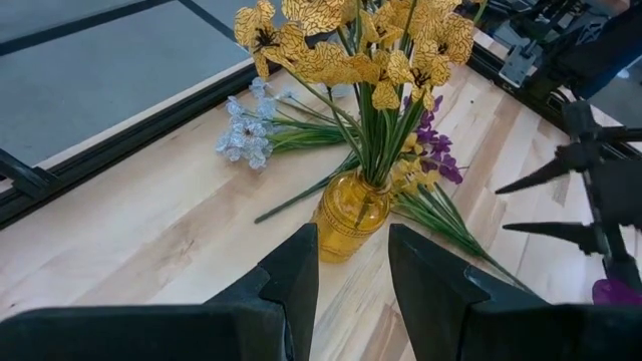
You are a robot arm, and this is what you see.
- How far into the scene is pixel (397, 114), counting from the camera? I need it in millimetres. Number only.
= 213
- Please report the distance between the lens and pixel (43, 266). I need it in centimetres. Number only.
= 27.1
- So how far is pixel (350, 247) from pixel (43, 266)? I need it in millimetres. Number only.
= 266
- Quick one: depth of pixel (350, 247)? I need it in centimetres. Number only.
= 31.7
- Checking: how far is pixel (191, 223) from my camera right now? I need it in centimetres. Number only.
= 32.8
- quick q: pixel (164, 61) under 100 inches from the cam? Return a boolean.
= true
